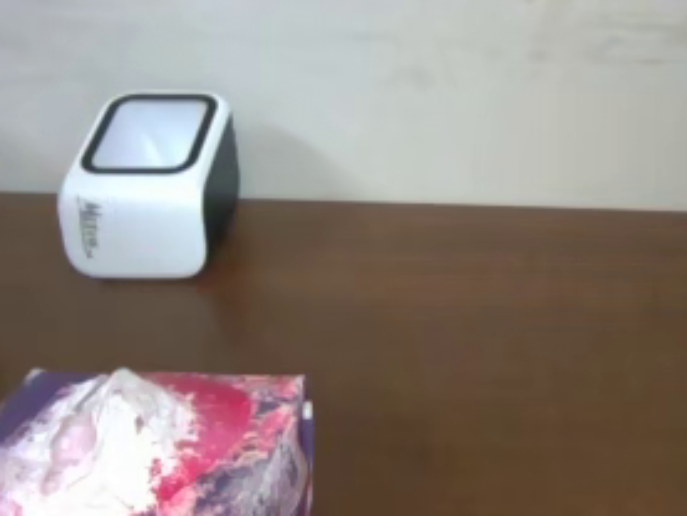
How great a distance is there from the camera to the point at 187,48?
629 millimetres

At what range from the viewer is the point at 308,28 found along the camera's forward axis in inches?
23.66

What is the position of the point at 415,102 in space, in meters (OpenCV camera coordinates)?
(0.055, -0.115, 0.606)

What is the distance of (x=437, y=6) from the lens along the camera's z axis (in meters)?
0.571

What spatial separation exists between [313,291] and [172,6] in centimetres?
24.3

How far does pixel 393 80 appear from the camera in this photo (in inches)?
23.73

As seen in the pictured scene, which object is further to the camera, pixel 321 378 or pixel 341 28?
pixel 341 28

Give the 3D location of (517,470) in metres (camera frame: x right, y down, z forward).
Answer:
(0.078, 0.096, 0.354)

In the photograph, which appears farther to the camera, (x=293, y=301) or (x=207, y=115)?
(x=207, y=115)

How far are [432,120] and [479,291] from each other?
0.163 metres

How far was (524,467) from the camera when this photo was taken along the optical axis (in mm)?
355

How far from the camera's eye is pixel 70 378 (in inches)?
13.58

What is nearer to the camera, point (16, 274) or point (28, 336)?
point (28, 336)

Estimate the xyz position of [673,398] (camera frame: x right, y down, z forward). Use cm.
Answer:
(16.9, 7.2, 38.9)

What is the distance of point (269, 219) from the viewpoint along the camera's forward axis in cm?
63.1

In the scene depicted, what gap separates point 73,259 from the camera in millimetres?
553

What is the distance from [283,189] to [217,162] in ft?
0.335

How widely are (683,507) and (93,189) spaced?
0.394 metres

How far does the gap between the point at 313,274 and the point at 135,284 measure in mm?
113

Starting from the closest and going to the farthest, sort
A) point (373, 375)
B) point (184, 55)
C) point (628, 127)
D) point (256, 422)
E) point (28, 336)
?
point (256, 422)
point (373, 375)
point (28, 336)
point (628, 127)
point (184, 55)

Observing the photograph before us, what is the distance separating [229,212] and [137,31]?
147 mm

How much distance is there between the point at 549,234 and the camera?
57.4cm

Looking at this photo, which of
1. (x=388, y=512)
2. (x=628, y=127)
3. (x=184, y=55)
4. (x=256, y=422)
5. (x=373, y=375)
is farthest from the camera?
(x=184, y=55)
